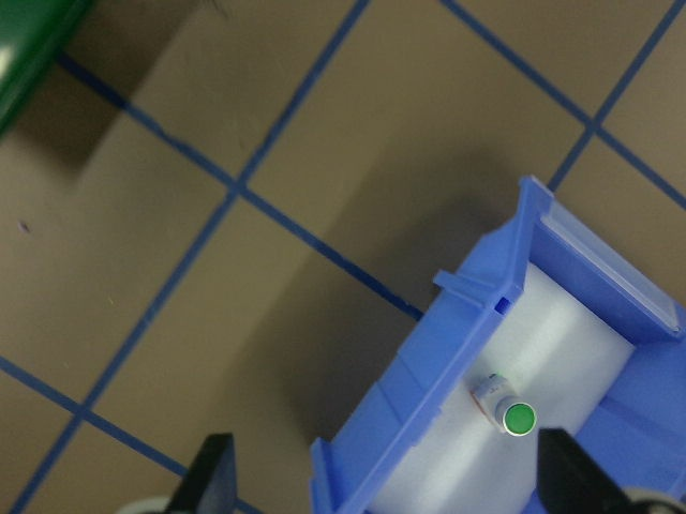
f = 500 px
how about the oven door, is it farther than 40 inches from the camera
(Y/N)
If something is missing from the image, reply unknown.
unknown
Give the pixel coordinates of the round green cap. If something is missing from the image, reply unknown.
(520,418)
